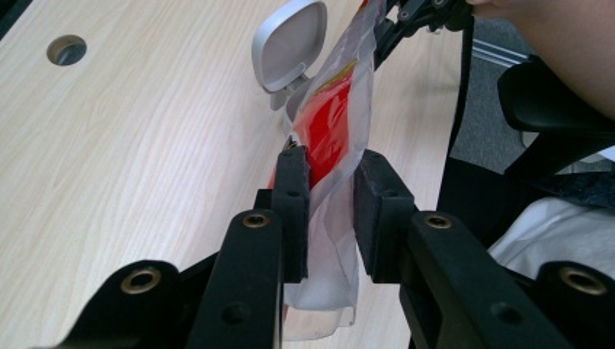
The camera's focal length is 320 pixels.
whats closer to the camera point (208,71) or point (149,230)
point (149,230)
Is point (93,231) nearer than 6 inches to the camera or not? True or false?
false
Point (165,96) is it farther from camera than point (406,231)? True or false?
true
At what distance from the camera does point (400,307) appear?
13.3 inches
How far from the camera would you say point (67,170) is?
14.4 inches
